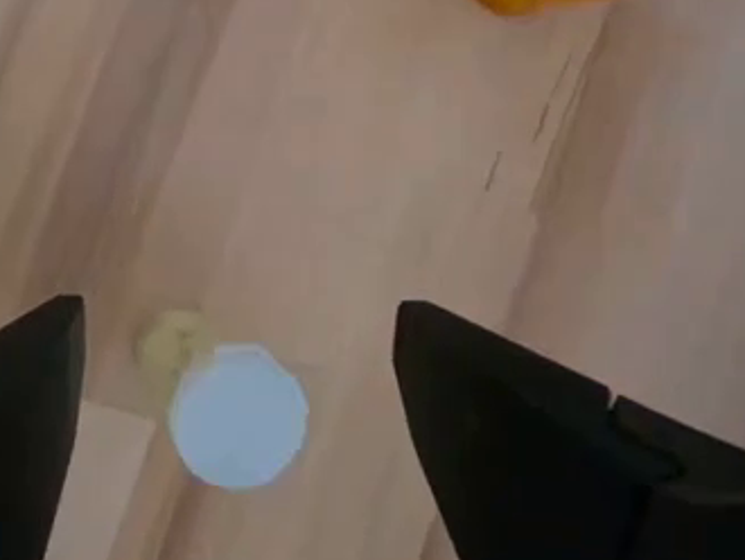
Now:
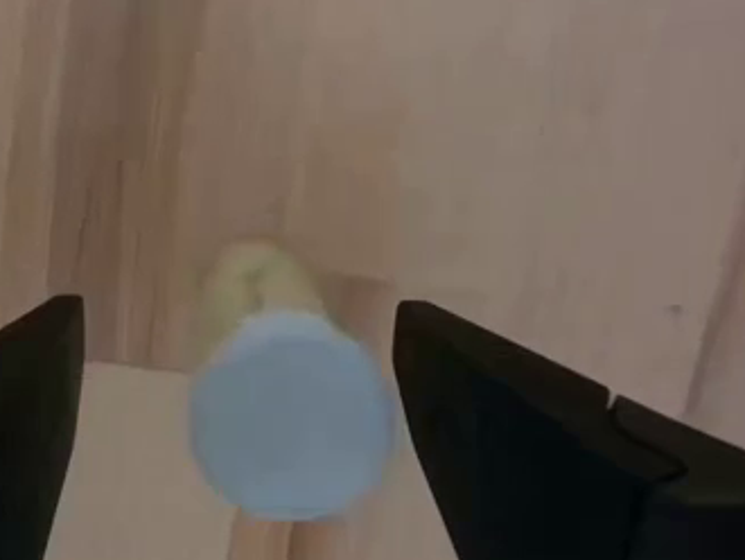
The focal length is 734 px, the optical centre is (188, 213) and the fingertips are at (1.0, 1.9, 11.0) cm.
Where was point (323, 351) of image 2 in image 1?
[271, 379]
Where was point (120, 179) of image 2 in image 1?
[95, 244]
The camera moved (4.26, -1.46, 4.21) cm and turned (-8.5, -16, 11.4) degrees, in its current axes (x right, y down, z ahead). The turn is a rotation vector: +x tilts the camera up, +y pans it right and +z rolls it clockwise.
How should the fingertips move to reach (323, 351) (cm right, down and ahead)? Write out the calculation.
Same point in image 1: (271, 379)
Lens distortion: small
With the camera's turn undone = (271, 379) rotated by (8.5, 16, -11.4) degrees = (509, 234)
Shift in x = 509 − 323 = 186 px
Pixels from centre = 509 − 188 = 321 px
Depth = (focal length × move right − pixels from centre × move ahead) ÷ shift = (734 × 4.26 − 321 × 4.21) ÷ 186 = (3126.84 − 1351.41) ÷ 186 = 1775.43 ÷ 186 = 9.5 cm
Right of the camera = (x − centre x) × depth ÷ focal length = (323 − 188) × 9.5 ÷ 734 = 1.7 cm
Down from the camera = (y − centre y) × depth ÷ focal length = (351 − 213) × 9.5 ÷ 734 = 1.8 cm
Offset = (right, down, depth) − fingertips = (1.7, 1.8, 9.5) − (1.0, 1.9, 11.0) = (0.7, -0.1, -1.5) cm
Between the fingers? yes
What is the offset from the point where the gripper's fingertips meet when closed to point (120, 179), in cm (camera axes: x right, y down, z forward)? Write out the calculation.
Same point in image 1: (95, 244)
Lens distortion: small
With the camera's turn undone = (95, 244) rotated by (8.5, 16, -11.4) degrees = (297, 132)
Shift in x = 297 − 120 = 177 px
Pixels from centre = 297 − 188 = 109 px
Depth = (focal length × move right − pixels from centre × move ahead) ÷ shift = (734 × 4.26 − 109 × 4.21) ÷ 177 = (3126.84 − 458.89) ÷ 177 = 2667.95 ÷ 177 = 15.1 cm
Right of the camera = (x − centre x) × depth ÷ focal length = (120 − 188) × 15.1 ÷ 734 = -1.4 cm
Down from the camera = (y − centre y) × depth ÷ focal length = (179 − 213) × 15.1 ÷ 734 = -0.7 cm
Offset = (right, down, depth) − fingertips = (-1.4, -0.7, 15.1) − (1.0, 1.9, 11.0) = (-2.4, -2.6, 4.1) cm
Between the fingers? no
